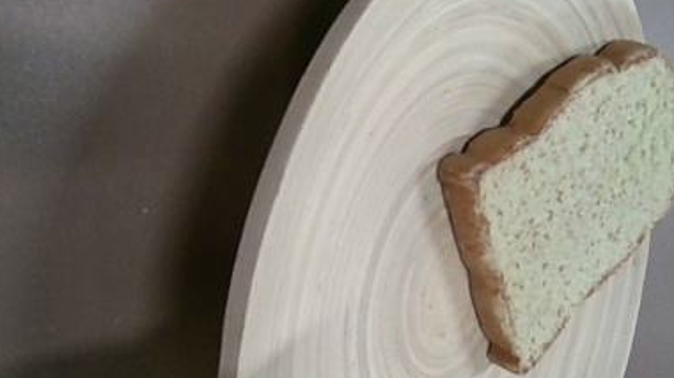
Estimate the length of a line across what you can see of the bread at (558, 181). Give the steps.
Real size: about 14.2 cm
Edges: (468, 285), (665, 59)
Size in the image = sqrt((665 - 468)^2 + (285 - 59)^2) = 300 px
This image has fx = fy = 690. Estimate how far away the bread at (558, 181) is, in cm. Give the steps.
Depth = focal length * real size / size in the image = 690 * 14.2 / 300 = 32.7 cm
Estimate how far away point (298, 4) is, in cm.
22.6
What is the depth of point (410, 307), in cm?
27.9
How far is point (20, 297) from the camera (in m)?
0.17
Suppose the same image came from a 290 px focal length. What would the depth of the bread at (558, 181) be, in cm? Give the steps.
Depth = focal length * real size / size in the image = 290 * 14.2 / 300 = 13.7 cm
